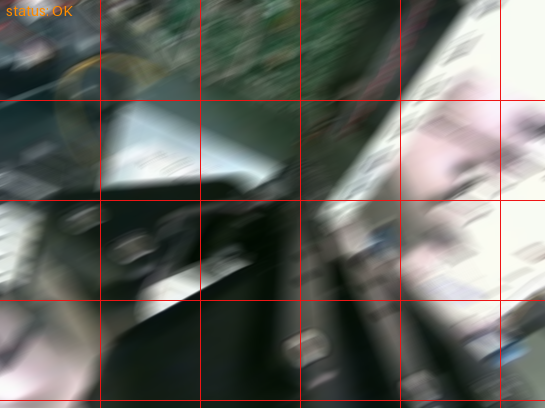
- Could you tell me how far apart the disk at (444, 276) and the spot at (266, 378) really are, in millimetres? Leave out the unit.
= 330
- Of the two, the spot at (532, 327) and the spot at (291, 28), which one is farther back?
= spot at (532, 327)
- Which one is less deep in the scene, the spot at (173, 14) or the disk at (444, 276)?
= spot at (173, 14)
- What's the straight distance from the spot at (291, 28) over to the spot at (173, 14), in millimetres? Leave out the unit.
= 105
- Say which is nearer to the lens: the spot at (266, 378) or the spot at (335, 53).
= spot at (266, 378)
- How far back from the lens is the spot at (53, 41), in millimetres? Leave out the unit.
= 276
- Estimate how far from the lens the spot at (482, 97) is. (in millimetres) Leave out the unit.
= 333
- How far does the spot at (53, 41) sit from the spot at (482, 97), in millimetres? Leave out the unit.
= 396
